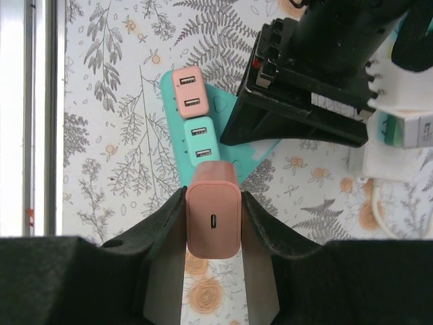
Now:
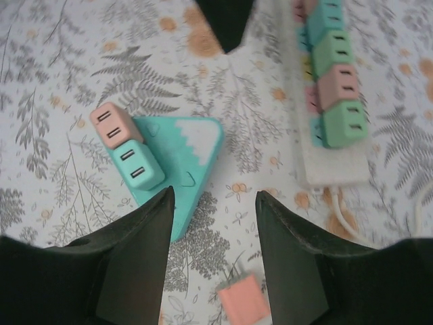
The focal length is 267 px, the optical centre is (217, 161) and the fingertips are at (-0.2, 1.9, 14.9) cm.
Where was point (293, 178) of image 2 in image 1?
[344, 164]
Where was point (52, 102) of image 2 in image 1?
[127, 26]
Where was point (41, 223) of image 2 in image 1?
[105, 157]
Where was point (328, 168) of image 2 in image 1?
[383, 162]
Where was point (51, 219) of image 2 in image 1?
[116, 155]
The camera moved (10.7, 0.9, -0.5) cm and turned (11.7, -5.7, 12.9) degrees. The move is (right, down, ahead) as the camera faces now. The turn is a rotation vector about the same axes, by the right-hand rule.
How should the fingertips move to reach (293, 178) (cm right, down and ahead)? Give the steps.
Same point in image 1: (344, 164)
Lens distortion: small
With the camera's turn undone = (344, 164) rotated by (-11.7, 5.7, -12.9) degrees = (384, 187)
Shift in x = 384 - 293 = 91 px
Pixels from centre = 384 - 217 = 167 px
Depth = (focal length · move right - pixels from centre · move ahead) / shift = (267 · 10.7 - 167 · (-0.5)) / 91 = (2856.9 - (-83.5)) / 91 = 2940.4 / 91 = 32.3 cm
Right of the camera = (x - centre x) · depth / focal length = (293 - 217) · 32.3 / 267 = 9.2 cm
Down from the camera = (y - centre y) · depth / focal length = (178 - 161) · 32.3 / 267 = 2.1 cm
From the fingertips = (right, down, depth) - fingertips = (9.2, 2.1, 32.3) - (-0.2, 1.9, 14.9) = (9.4, 0.2, 17.4) cm
If I closed now, would that point be between the fingertips? no
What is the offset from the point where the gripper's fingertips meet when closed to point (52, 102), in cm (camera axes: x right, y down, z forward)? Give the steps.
Same point in image 1: (127, 26)
Lens distortion: small
With the camera's turn undone = (127, 26) rotated by (-11.7, 5.7, -12.9) degrees = (141, 109)
Shift in x = 141 - 52 = 89 px
Pixels from centre = 141 - 217 = -76 px
Depth = (focal length · move right - pixels from centre · move ahead) / shift = (267 · 10.7 - (-76) · (-0.5)) / 89 = (2856.9 - 38) / 89 = 2818.9 / 89 = 31.7 cm
Right of the camera ≈ -19.9 cm
Down from the camera ≈ -7.1 cm
From the fingertips = (right, down, depth) - fingertips = (-19.9, -7.1, 31.7) - (-0.2, 1.9, 14.9) = (-19.7, -9.0, 16.8) cm
If I closed now, would that point be between the fingertips? no
